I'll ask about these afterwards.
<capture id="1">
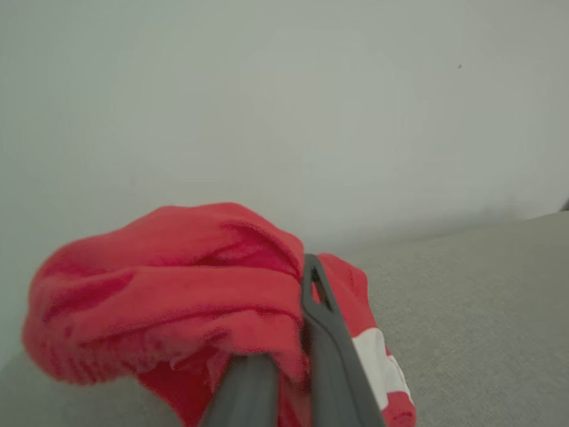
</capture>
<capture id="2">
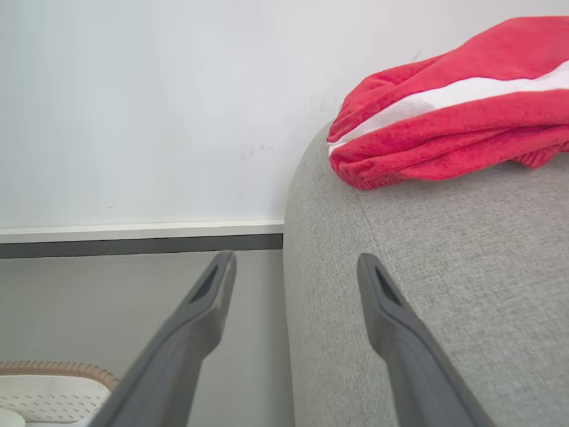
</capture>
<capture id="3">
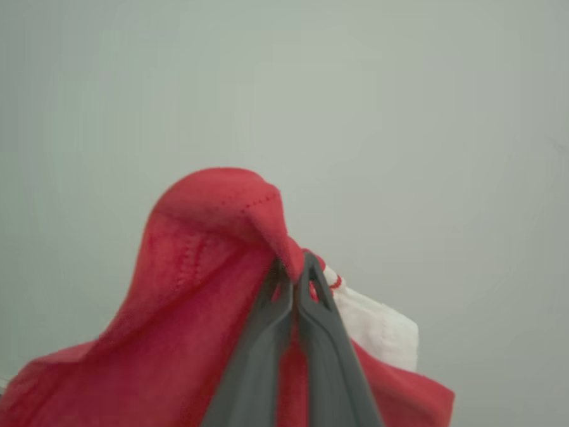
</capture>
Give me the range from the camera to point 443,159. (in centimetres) 39.7
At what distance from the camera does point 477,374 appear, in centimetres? 44.8
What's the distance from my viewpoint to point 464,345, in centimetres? 44.1
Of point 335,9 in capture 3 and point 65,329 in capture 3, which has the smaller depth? point 335,9 in capture 3
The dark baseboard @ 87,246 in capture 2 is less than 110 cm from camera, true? Yep
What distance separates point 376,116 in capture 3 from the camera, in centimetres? 39.8
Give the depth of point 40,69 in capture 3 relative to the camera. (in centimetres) 43.7
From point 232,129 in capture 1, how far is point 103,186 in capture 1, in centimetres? 13.2
